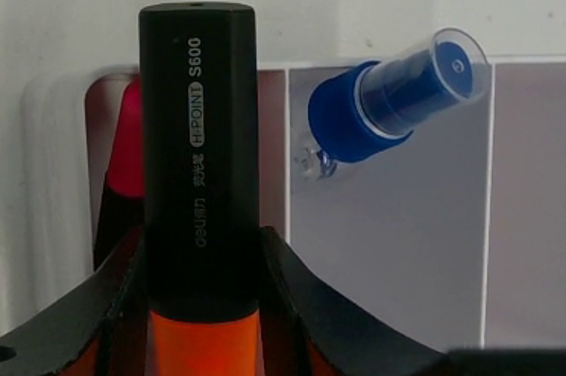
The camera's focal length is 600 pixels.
How far in front of the end effector tip, along its axis, is the highlighter at (x=196, y=46)? I need it in mm. A rough figure will do.
11 millimeters
how far left or right do the fingers have to go to be in line with the white organiser tray at (x=507, y=228)
I need it in mm. A rough figure will do.
Right 102 millimeters
In the direction the gripper is pointing, how far off is the white organiser tray at (x=507, y=228)? I need it in mm. A rough figure will do.
28 millimeters
